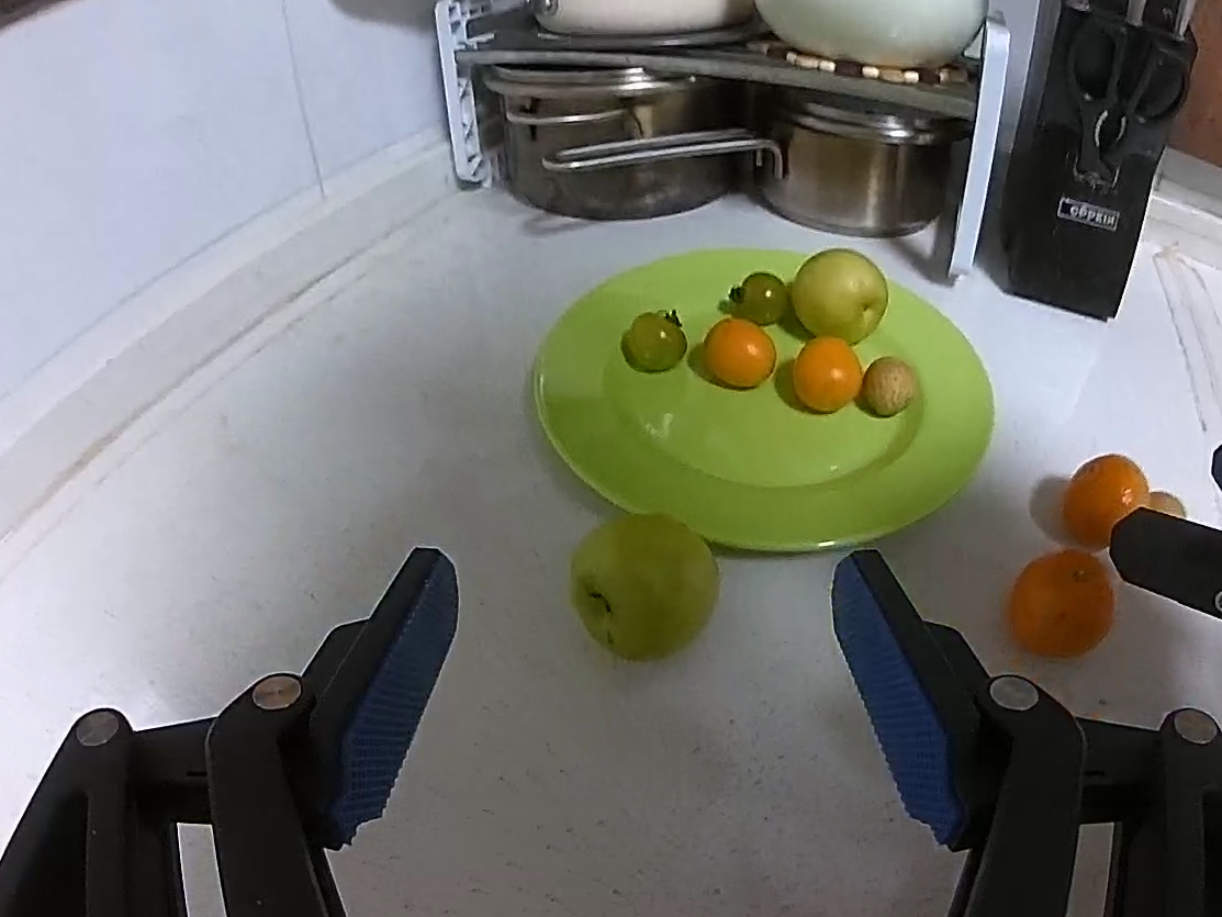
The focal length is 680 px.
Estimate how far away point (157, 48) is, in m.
0.283
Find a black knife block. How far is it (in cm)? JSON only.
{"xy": [1069, 259], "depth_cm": 36.9}
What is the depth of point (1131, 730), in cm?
6.4
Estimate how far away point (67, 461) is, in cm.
28.6
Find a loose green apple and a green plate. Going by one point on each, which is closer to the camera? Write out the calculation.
Loose green apple: pixel (645, 585), depth ≈ 20.1 cm
Green plate: pixel (939, 454), depth ≈ 27.5 cm
Comparison: 20.1 < 27.5
Answer: loose green apple
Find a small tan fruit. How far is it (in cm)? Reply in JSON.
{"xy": [889, 384], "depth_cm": 29.8}
